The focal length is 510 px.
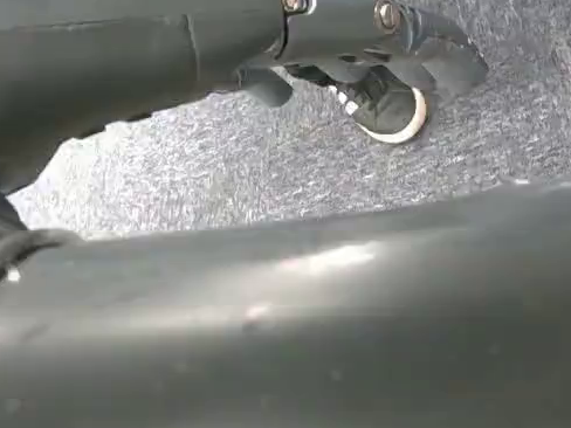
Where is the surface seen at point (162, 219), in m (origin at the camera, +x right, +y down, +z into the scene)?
(-0.207, 0.008, 0.885)

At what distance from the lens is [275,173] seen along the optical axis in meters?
0.749

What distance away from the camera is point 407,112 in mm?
617

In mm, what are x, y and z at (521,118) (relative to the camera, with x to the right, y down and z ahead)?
(263, -106, 535)

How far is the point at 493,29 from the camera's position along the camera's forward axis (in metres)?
0.584

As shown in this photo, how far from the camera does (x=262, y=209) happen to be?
747mm

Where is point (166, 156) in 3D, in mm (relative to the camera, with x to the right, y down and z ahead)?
(-209, -104, 927)

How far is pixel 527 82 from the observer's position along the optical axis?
1.770 feet

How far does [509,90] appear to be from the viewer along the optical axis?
1.810 feet

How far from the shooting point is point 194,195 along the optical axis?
84.8cm

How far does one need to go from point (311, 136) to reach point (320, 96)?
63mm

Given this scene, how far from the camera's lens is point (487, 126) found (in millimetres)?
558

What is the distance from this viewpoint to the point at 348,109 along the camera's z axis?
67.2 cm
